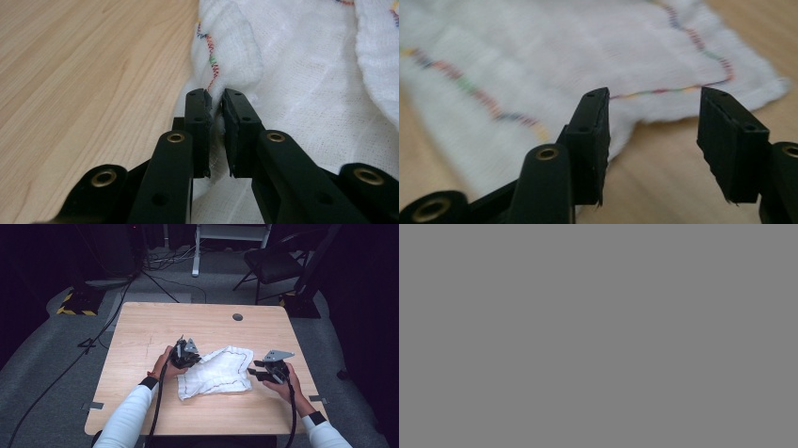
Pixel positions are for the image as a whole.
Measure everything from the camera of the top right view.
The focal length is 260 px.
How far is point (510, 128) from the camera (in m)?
0.156
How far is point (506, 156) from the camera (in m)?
0.148
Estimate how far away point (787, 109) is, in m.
0.176
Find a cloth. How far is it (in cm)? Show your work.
Location: (560, 36)
Opposite edges: (401, 84), (701, 0)
Size in pixels = sqrt((701 - 401)^2 + (84 - 0)^2) = 312 px
Real size: about 23.1 cm
Distance from the camera = focal length * real size / size in pixels = 260 * 23.1 / 312 = 19.2 cm
